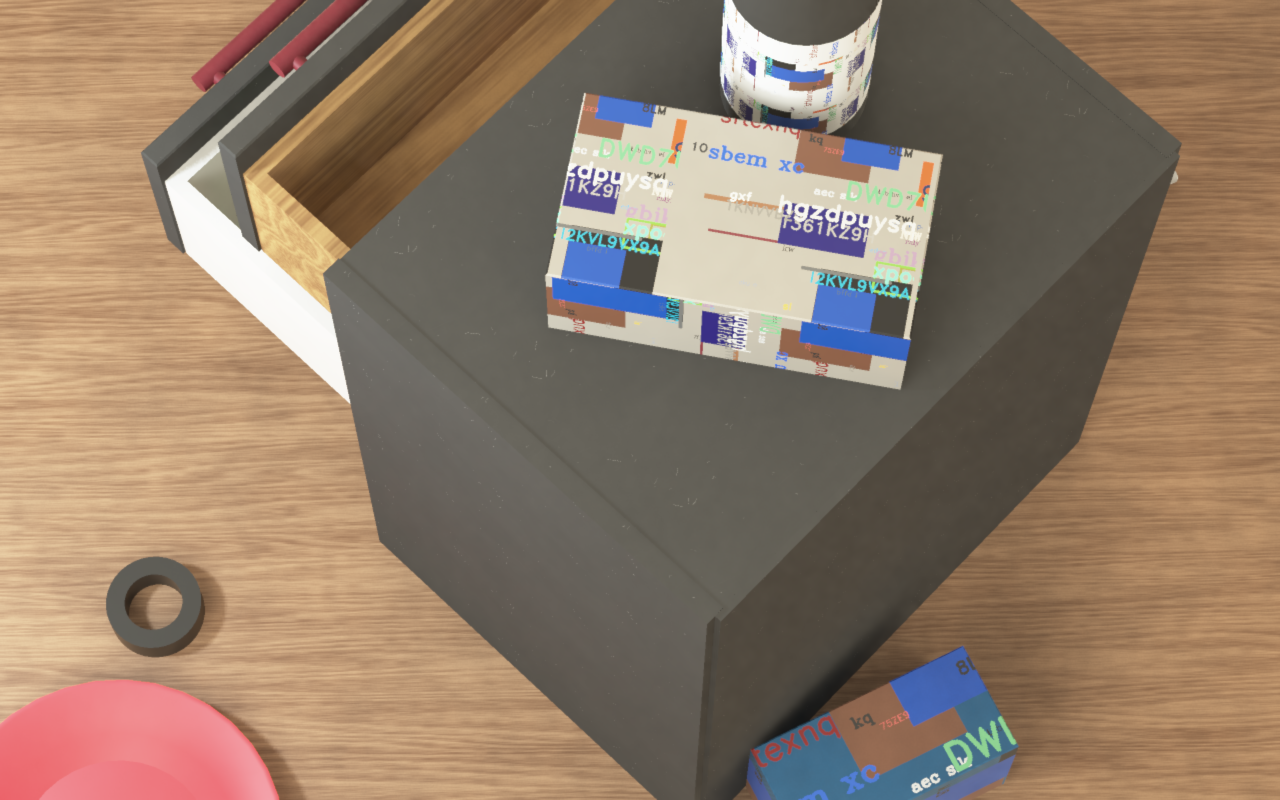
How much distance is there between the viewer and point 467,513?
5.865 ft

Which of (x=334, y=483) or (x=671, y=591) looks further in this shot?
(x=334, y=483)

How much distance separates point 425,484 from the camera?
5.944ft

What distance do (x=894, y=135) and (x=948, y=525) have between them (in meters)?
0.293

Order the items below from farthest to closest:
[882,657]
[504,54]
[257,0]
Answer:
[257,0], [882,657], [504,54]

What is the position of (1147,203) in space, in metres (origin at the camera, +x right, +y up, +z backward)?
(0.238, 0.092, -1.683)

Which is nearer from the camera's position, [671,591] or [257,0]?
[671,591]

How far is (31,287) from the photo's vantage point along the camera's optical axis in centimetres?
206.8

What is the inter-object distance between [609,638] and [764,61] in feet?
1.068

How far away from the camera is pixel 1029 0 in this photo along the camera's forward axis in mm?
2133

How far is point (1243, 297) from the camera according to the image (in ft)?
6.786

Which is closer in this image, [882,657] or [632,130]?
[632,130]

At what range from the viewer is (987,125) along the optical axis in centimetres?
166.8

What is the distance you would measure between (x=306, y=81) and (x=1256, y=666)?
65.7cm

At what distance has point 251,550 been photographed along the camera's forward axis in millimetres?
2014

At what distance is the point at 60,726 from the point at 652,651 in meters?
0.418

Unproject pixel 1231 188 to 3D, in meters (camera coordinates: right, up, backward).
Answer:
(0.345, 0.123, -2.092)

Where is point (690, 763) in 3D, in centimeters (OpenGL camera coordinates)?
(2.6, -18.5, -182.8)

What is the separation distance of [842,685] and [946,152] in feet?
1.391

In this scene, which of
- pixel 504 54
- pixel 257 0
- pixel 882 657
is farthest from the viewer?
pixel 257 0

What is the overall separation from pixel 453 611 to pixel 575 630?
21.4 centimetres

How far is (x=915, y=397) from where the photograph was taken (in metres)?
1.621

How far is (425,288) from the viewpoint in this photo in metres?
1.639
